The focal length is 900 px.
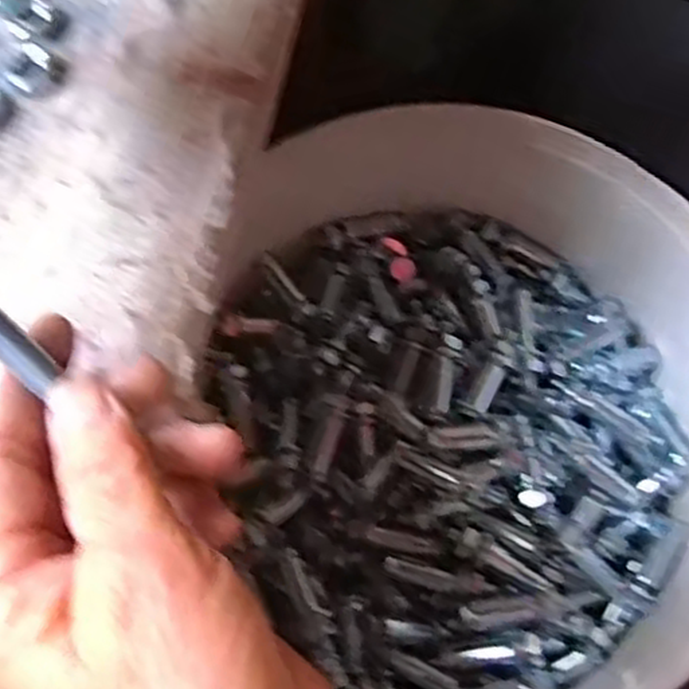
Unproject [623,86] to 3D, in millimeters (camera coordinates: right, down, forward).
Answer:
(143, -133, 470)

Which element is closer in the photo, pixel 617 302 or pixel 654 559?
pixel 654 559

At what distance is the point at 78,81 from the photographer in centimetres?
29.7

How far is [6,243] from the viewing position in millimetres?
274

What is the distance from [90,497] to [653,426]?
0.395 meters

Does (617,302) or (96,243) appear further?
(617,302)

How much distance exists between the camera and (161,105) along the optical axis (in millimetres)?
288

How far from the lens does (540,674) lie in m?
0.448

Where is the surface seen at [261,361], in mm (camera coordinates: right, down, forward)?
(-49, 10, 521)

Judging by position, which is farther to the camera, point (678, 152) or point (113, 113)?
point (678, 152)

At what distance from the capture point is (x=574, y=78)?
18.45 inches

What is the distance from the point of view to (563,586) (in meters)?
0.494

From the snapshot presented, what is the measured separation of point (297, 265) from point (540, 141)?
158 millimetres

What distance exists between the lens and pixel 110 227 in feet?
0.894

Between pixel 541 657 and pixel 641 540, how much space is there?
3.72 inches

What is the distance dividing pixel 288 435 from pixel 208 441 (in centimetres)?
26.7

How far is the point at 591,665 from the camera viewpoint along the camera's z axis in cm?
45.8

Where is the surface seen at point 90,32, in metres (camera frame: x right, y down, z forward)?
(-0.088, -0.108, 0.306)

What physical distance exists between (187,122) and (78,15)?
6.5 cm

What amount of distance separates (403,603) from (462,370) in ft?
0.425

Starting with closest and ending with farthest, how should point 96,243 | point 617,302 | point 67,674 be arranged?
point 67,674, point 96,243, point 617,302

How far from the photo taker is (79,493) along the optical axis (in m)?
0.189

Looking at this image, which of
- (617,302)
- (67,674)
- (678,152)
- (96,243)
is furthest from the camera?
(617,302)
